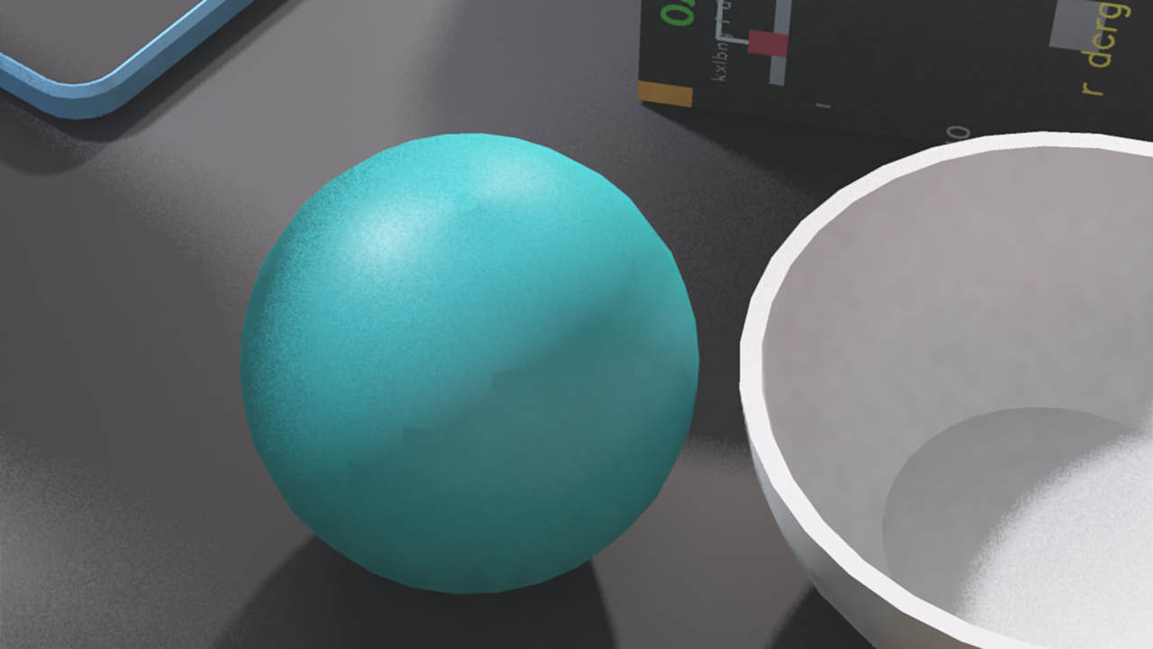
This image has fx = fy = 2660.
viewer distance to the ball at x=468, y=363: 35.5 centimeters
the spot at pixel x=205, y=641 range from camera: 39.5 centimeters
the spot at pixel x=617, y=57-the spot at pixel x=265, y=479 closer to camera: The spot at pixel x=265, y=479
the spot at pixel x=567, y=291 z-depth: 36.0 centimeters
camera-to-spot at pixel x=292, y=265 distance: 37.0 centimeters
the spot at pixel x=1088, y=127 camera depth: 45.8 centimeters
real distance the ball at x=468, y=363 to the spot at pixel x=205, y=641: 7.1 centimeters
